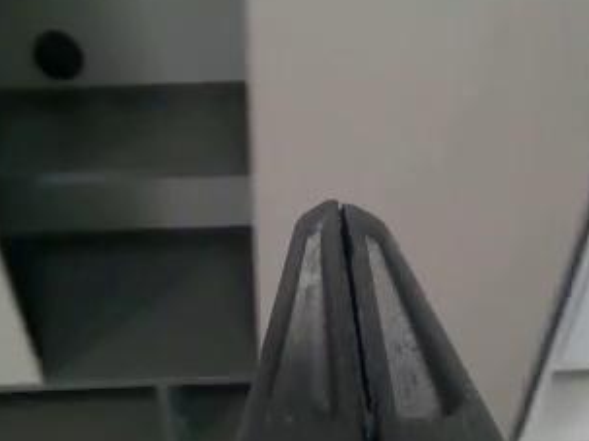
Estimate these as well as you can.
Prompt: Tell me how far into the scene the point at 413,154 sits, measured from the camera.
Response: 0.407 metres.

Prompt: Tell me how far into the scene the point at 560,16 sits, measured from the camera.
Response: 0.365 metres.

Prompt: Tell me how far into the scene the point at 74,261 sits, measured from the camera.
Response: 0.620 metres.

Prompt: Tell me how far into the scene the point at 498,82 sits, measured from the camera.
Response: 0.385 metres.

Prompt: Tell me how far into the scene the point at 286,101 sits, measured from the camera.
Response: 0.382 metres.

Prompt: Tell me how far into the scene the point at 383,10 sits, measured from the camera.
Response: 0.359 metres.

